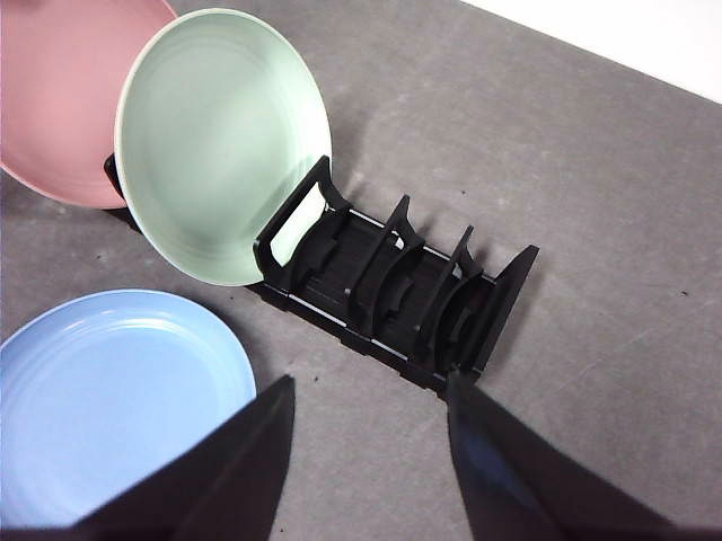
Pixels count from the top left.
To reach the pale green plate at x=221, y=123 from the image centre, should the gripper move towards or away from the image's left edge?

towards

Suppose the photo fades out column by column, beginning on the right. Is the blue plate at x=119, y=378 gone before the middle of the picture?

no

